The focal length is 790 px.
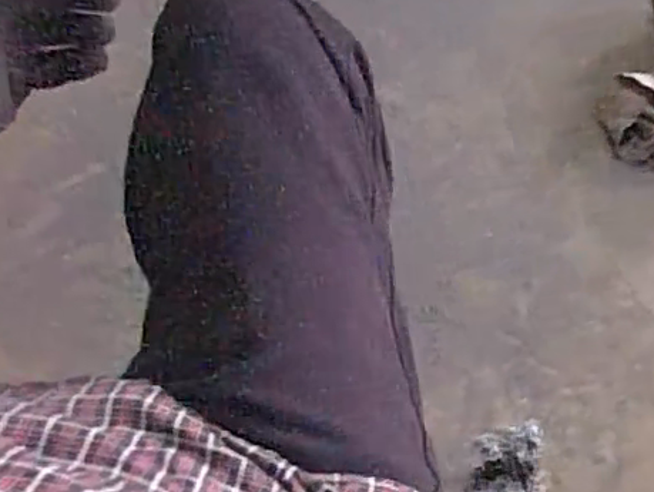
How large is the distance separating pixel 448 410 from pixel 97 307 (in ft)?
1.552

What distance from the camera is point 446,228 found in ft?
3.149

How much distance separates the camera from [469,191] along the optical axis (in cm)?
97.1

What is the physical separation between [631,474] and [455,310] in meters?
0.269

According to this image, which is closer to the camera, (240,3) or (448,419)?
(240,3)

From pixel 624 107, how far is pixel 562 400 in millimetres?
377

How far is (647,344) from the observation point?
863 millimetres

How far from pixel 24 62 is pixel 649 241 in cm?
70.0

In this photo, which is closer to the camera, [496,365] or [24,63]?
[24,63]

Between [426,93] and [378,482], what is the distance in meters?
0.697

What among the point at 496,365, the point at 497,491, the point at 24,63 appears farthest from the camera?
the point at 496,365

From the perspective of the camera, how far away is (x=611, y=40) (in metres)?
1.010

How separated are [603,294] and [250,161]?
0.522 m

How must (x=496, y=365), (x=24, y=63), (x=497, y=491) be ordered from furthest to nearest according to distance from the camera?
(x=496, y=365) → (x=497, y=491) → (x=24, y=63)

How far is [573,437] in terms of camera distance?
83.1 centimetres

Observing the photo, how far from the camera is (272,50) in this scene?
53.5 cm

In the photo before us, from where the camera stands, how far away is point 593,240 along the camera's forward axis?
92.2 cm

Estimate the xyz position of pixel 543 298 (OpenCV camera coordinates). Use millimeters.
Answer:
(256, 62, 908)

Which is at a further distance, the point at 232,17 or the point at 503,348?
the point at 503,348

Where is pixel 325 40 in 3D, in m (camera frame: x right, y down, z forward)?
(0.001, -0.134, 0.528)

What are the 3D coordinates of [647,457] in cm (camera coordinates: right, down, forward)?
(33.9, 22.4, 79.3)

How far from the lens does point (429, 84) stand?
103.5 centimetres

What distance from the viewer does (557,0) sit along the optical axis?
42.14 inches
